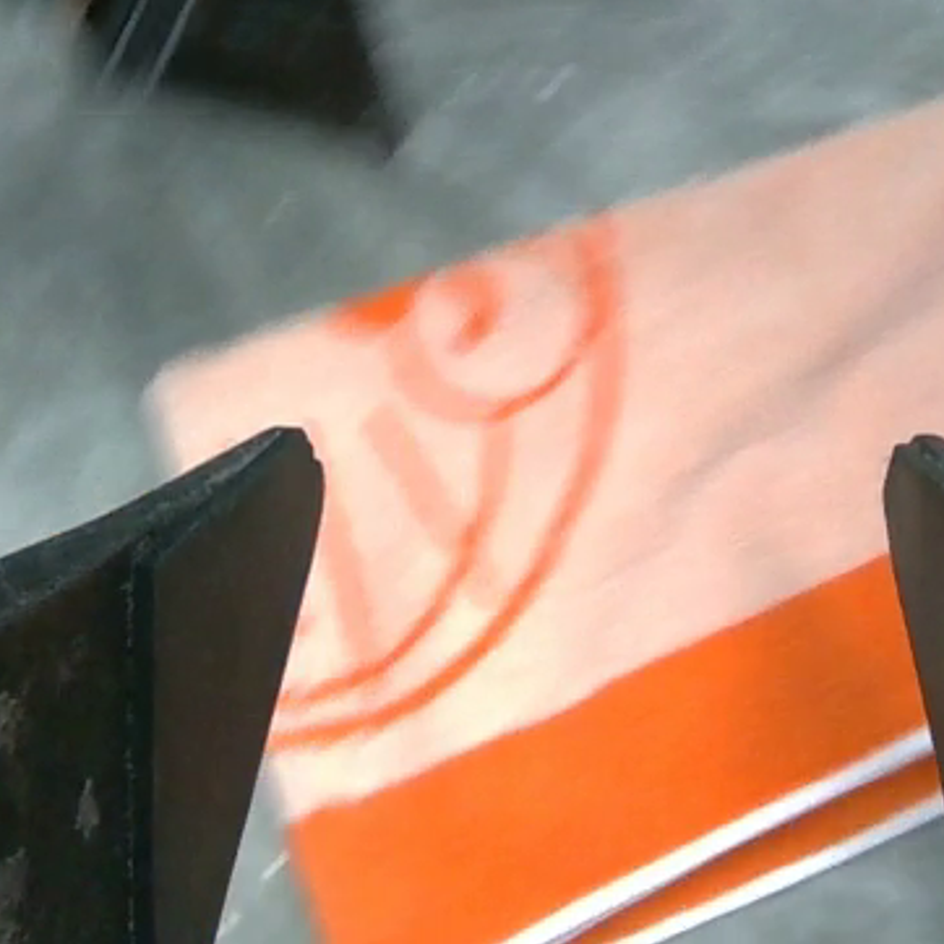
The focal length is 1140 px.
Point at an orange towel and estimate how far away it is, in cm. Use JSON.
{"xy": [595, 739], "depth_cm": 29.3}
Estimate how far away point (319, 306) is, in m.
0.34
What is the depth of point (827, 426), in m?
0.32
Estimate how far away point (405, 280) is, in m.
0.35
